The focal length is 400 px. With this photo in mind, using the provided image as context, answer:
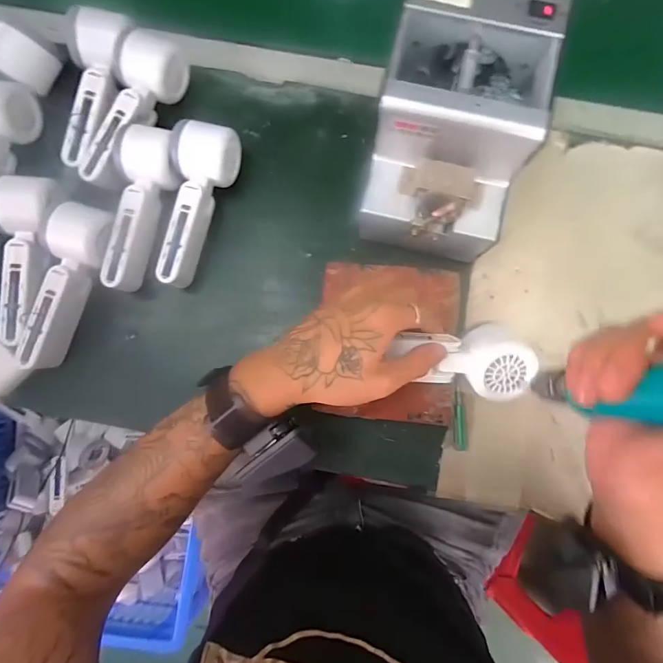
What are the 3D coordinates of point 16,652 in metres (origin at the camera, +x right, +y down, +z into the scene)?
(-0.186, 0.190, 0.247)

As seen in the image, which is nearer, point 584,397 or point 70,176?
point 584,397

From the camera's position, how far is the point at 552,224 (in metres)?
0.42

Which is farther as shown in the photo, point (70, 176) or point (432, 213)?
point (70, 176)

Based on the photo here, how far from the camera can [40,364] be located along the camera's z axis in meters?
0.39

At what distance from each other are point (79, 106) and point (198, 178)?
0.443ft

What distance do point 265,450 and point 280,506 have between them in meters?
0.26

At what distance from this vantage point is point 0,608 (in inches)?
10.70

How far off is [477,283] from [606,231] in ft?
0.51

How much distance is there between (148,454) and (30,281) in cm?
22.6

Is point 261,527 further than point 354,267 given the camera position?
Yes

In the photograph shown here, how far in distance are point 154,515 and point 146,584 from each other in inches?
23.75

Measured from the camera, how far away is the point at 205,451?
29.4 cm

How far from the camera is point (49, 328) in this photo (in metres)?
0.38

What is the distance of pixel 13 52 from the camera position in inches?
15.36

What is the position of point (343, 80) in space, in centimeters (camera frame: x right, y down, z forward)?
(1.4, -28.3, 44.2)

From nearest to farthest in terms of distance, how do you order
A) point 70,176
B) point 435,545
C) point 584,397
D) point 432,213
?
1. point 584,397
2. point 432,213
3. point 70,176
4. point 435,545

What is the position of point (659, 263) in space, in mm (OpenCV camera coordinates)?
(345, -71, 412)

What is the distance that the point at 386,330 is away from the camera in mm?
293

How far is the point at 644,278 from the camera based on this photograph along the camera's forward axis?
0.41 meters

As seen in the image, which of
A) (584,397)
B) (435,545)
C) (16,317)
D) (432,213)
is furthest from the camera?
(435,545)

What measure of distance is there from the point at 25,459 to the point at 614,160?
103.4 centimetres

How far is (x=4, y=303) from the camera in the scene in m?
0.38
